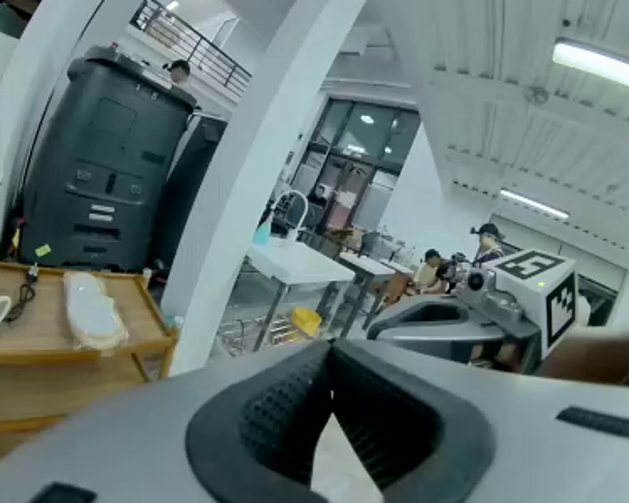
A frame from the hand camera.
Operator: what is the distance from camera to the spot at (480,204) minus the distance to the spot at (451,15)
Robot: 3.53 m
Operator: what is the distance from camera to the spot at (261,4) minus the distance to the spot at (454,58)
Robot: 2.16 m
Operator: what is the distance from camera to the spot at (385,224) minus the distance to the spot at (515,125)
Robot: 3.57 m
Operator: If I'm looking through this camera, how far away is the spot at (473,14)?
Robot: 1.19 m
Operator: How far does the spot at (473,14) sit from the spot at (454,58)?
Robot: 0.57 m
Operator: What's the length of the vector from the spot at (261,4) to the spot at (515,125)?
Robot: 5.48 m
